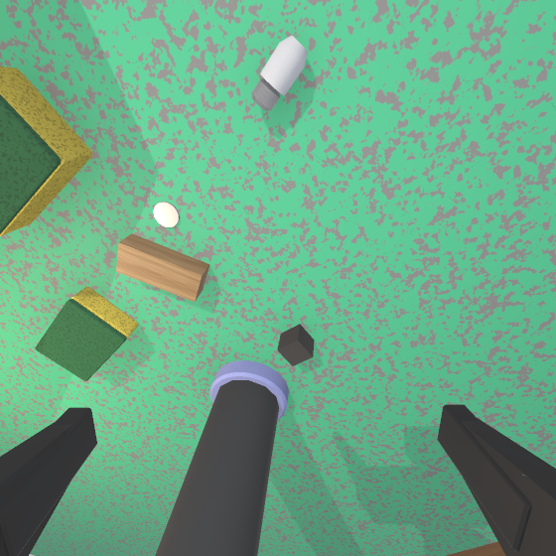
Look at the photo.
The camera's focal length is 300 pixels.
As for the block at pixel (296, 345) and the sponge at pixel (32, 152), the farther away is the block.
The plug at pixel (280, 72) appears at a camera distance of 17.9 cm.
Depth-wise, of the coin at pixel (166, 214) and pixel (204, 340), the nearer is the coin at pixel (166, 214).
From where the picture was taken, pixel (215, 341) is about 32.6 cm away.
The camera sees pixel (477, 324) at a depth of 26.8 cm.
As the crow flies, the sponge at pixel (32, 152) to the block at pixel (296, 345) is 24.9 cm.
